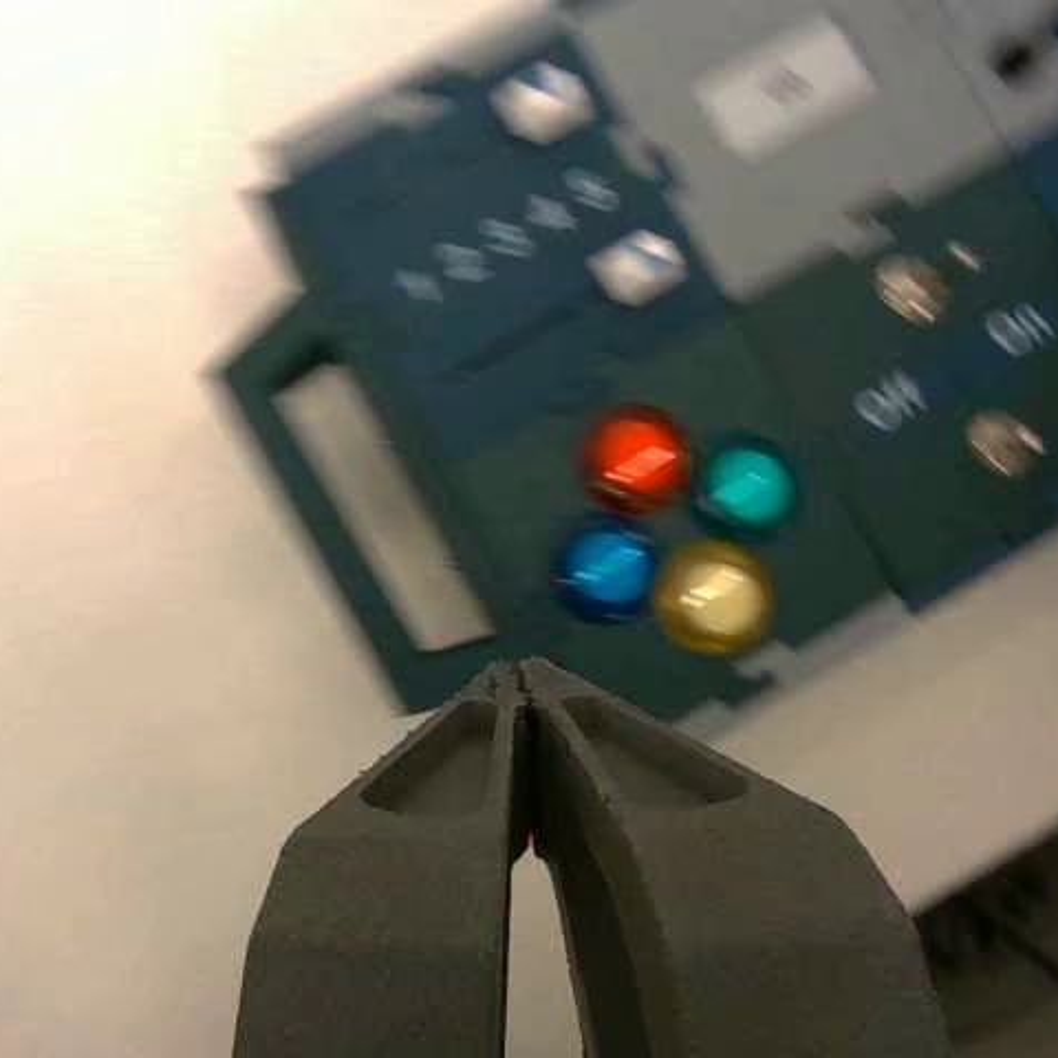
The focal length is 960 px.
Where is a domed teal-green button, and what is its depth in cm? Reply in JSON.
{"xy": [746, 483], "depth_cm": 27.4}
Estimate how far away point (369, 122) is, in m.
0.284
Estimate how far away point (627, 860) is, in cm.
8.0
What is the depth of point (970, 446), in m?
0.285
